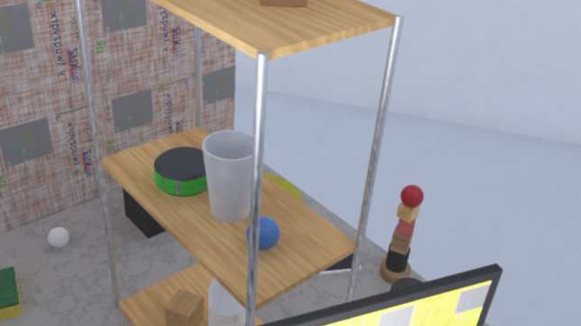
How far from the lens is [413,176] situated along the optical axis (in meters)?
2.855

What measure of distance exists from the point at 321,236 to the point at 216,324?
0.869ft

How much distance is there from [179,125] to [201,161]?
0.616 meters

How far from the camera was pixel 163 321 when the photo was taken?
1.033 m

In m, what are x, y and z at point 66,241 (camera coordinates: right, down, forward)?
(-0.447, 0.156, 1.172)

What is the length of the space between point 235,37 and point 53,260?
0.816 m

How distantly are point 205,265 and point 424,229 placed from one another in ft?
6.331

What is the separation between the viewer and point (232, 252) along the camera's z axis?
73.8 centimetres

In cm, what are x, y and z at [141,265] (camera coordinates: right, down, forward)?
(-29.2, 20.2, 115.4)

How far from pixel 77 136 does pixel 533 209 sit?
215.2cm

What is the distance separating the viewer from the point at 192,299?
39.95 inches

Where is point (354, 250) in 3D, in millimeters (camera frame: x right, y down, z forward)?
(84, 114, 766)

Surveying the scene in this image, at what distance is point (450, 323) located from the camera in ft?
1.533

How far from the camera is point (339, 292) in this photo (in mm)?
1129

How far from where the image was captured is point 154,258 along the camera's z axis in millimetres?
1173

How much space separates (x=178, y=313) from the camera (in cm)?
98.9

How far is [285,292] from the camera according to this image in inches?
27.41

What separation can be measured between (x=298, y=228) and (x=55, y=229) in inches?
24.11
